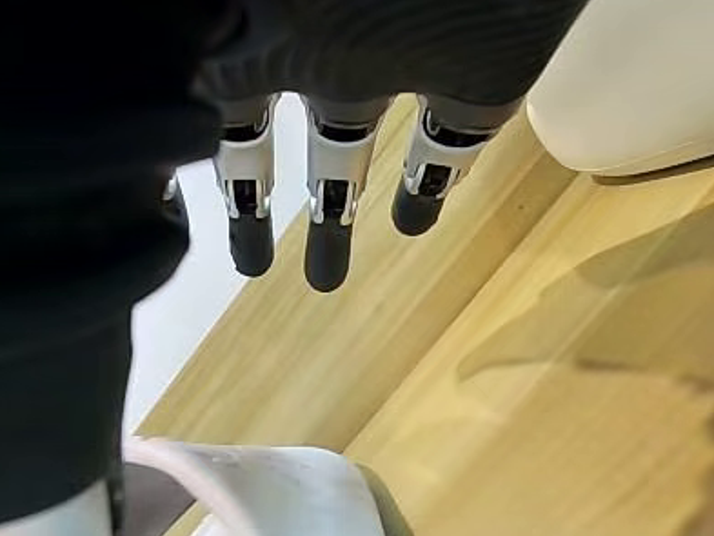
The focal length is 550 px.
In terms of distance to the camera, between the spot at pixel (104, 462) and the spot at pixel (342, 362) the larger belongs to the spot at pixel (342, 362).
Given the spot at pixel (398, 80) and the spot at pixel (642, 97), the farther one from the lens is the spot at pixel (642, 97).
The spot at pixel (291, 386) sits 23.4 cm from the camera.
Between the spot at pixel (507, 506) and the spot at pixel (480, 273), the greater distance from the camera belongs to the spot at pixel (480, 273).
